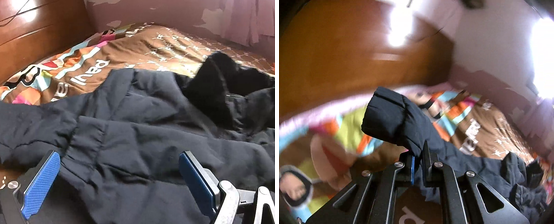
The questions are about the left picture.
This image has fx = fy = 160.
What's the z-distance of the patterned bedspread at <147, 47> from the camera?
23.0 inches
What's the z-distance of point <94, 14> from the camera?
39.3 inches
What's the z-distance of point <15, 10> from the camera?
18.8 inches
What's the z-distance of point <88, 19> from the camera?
38.4 inches
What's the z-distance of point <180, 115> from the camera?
9.5 inches
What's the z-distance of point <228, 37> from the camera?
27.6 inches
